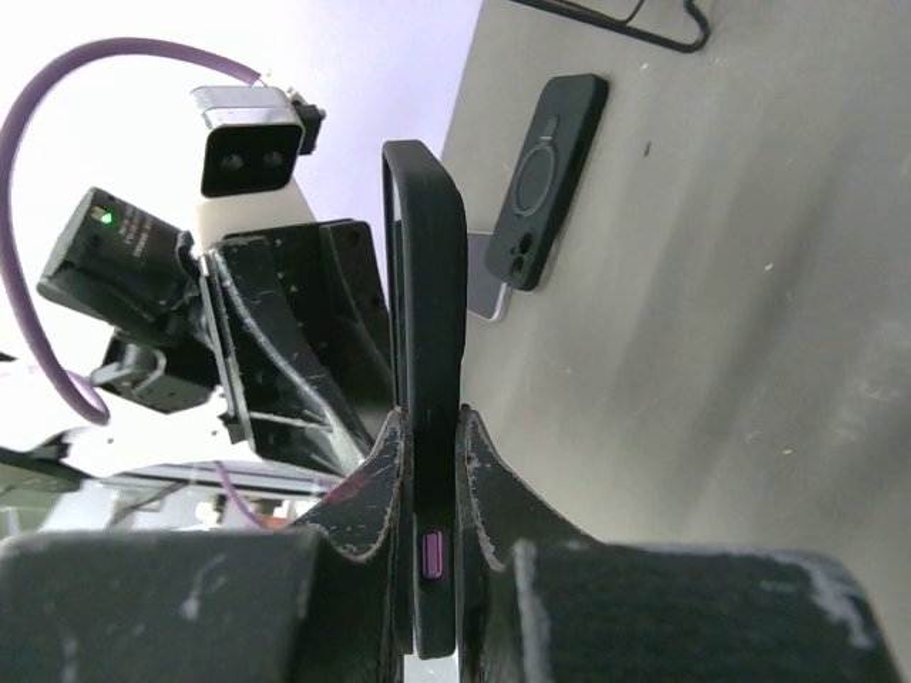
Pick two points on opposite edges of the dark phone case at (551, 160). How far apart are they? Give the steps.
Actual size ≈ 14.7 cm
Opposite edges: (509, 283), (581, 75)
Apparent size = √((581 − 509)² + (283 − 75)²) = 220 px
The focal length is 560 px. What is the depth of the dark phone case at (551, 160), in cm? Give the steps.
Distance from the camera = focal length × actual size / apparent size = 560 × 14.7 / 220 = 37.4 cm
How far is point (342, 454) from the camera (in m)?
0.220
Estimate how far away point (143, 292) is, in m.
0.284
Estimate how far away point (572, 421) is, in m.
0.328
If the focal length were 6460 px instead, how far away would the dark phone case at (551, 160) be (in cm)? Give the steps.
Distance from the camera = focal length × actual size / apparent size = 6460 × 14.7 / 220 = 431.6 cm
